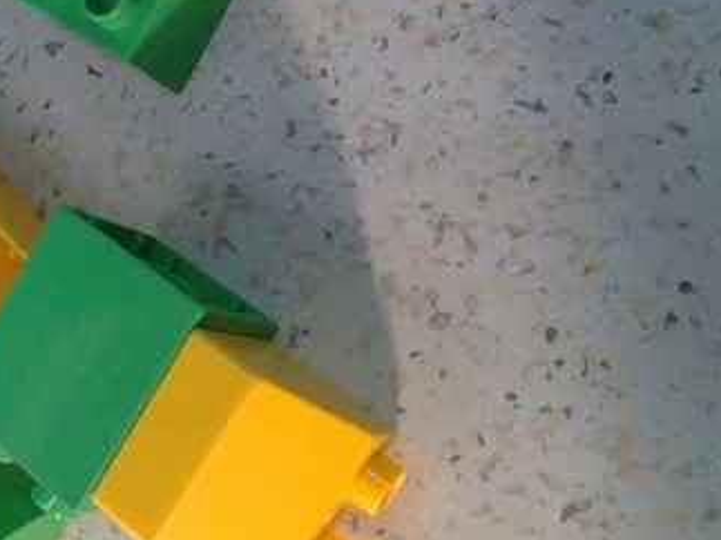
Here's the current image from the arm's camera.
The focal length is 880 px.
Operator: Please report the distance between the lens and the yellow block at (231, 467). Report lengths in mm. Leave out the unit.
Robot: 125
Operator: farther from camera: the spot at (391, 110) than the spot at (92, 262)?
Robot: Yes.
Operator: At what distance from the camera does the spot at (27, 389) appear (mm)? Leave out the unit.
Robot: 132
Operator: Please report the distance between the lens and the spot at (41, 317). Report lengths in mm. Leave out the unit.
Robot: 134
Operator: Looking at this photo, what's the depth of the spot at (309, 139) (mm)? Leave out the unit.
Robot: 160
